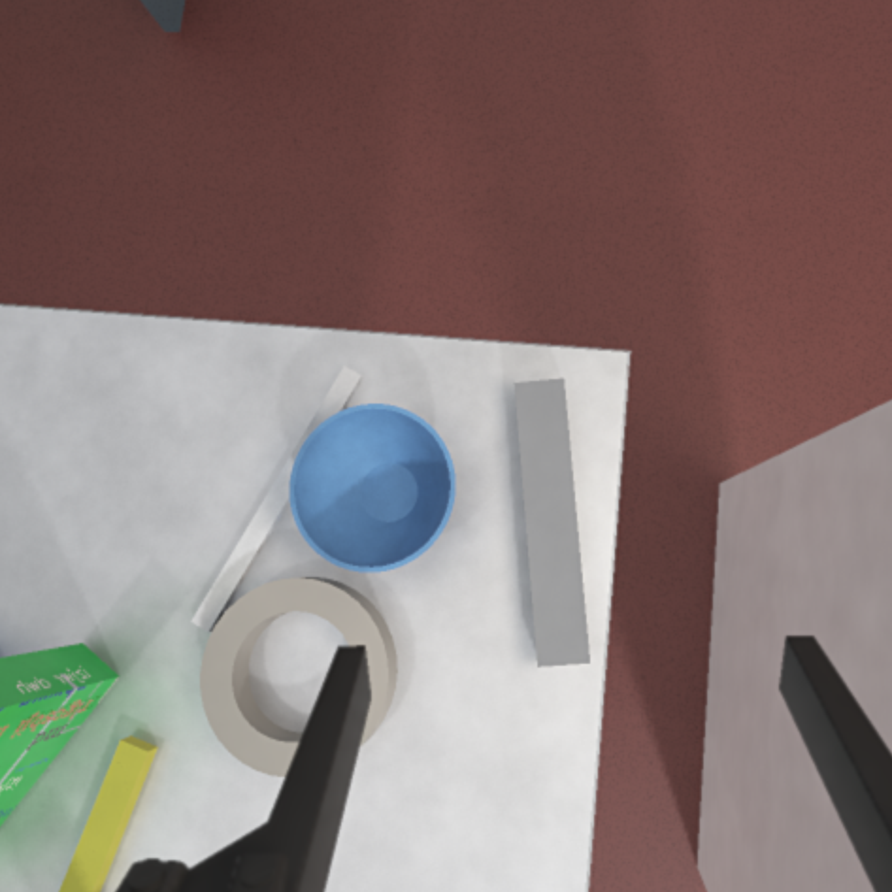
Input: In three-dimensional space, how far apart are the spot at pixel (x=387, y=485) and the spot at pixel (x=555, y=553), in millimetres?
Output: 118
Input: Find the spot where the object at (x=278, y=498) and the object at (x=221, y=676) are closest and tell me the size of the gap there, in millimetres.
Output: 8
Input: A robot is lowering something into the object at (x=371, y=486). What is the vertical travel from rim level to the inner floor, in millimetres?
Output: 43
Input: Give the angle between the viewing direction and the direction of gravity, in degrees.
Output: 12
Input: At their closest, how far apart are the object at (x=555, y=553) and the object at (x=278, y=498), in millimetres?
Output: 102
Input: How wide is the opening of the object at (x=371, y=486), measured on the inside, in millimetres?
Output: 94
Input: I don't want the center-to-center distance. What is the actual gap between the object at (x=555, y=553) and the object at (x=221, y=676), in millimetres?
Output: 89
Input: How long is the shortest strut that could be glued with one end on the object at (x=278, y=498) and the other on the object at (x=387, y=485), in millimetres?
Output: 22
